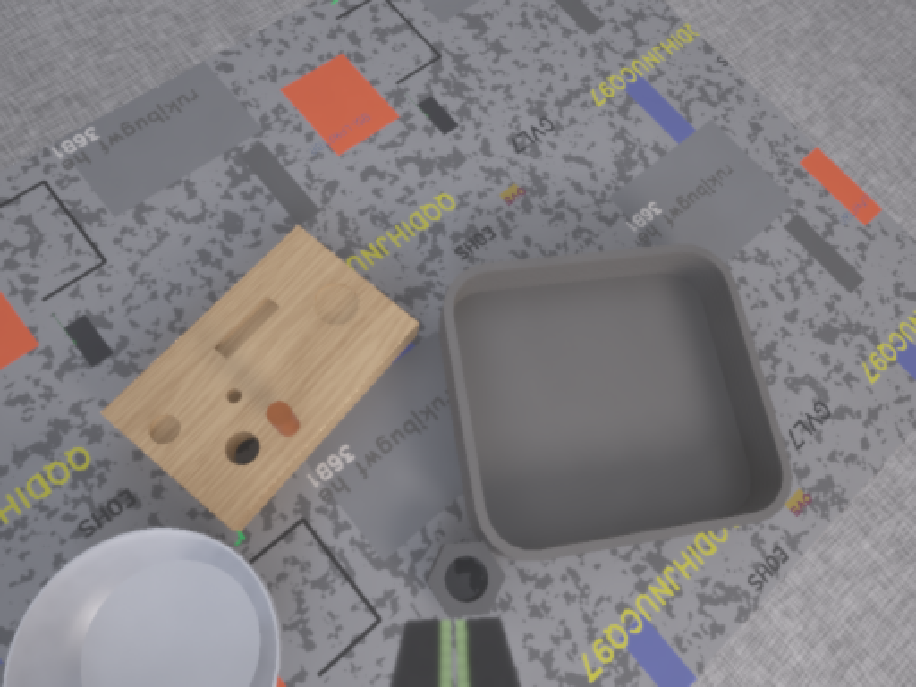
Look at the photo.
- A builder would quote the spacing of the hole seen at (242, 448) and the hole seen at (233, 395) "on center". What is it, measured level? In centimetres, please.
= 3
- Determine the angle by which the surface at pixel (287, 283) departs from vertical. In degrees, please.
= 90
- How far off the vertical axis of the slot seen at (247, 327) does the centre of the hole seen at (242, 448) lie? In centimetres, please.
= 7
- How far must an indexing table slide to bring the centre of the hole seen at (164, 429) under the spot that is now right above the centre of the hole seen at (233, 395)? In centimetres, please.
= 4
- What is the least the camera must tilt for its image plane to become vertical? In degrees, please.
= 71
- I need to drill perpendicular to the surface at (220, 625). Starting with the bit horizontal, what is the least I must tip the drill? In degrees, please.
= 90
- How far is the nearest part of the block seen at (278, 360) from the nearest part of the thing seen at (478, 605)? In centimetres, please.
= 10
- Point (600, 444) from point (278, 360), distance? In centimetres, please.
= 21
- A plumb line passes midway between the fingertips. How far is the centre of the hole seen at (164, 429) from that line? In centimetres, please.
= 16
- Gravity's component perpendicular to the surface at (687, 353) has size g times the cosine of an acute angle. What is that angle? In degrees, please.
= 0
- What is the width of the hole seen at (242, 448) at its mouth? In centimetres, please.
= 2
